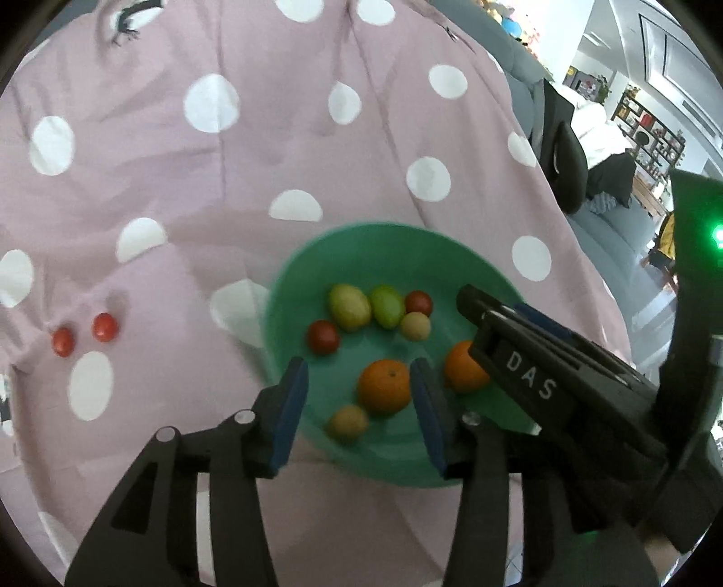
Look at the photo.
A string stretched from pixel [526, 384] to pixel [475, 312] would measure seven centimetres.
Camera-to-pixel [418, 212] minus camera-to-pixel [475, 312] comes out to twenty-three centimetres.
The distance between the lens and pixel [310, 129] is thirty-three centimetres.
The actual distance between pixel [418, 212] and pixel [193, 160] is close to thirty centimetres.
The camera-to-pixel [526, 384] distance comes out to seven centimetres.
